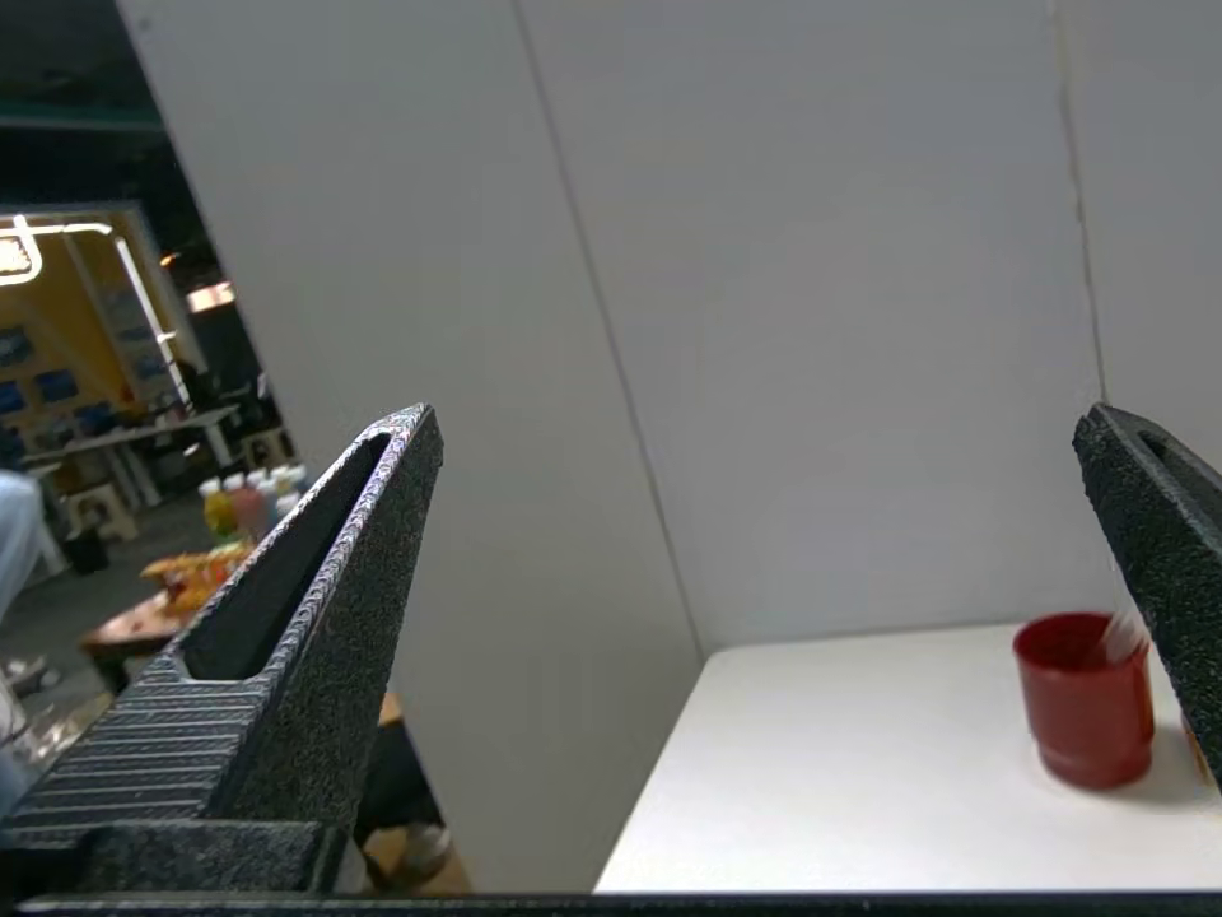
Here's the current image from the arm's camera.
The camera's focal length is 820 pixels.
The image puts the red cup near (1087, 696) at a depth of 20 in.
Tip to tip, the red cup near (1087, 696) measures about 4 in.
